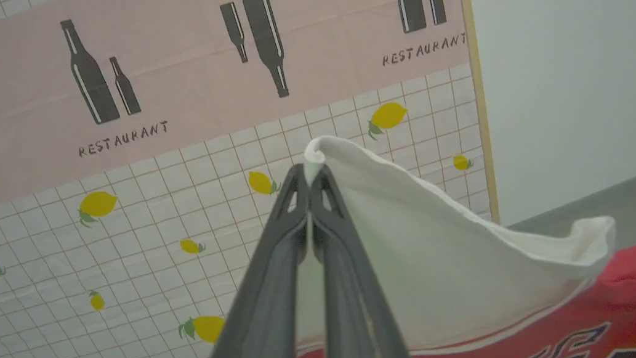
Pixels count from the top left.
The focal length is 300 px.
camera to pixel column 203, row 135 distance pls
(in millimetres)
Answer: 542 mm
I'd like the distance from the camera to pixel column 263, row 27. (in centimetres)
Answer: 50.3 cm
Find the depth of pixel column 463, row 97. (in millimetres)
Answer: 610 mm
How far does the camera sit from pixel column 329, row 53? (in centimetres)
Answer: 53.8 cm
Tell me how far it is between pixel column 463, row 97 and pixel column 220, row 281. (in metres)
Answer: 0.633 m
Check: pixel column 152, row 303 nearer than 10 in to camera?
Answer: no
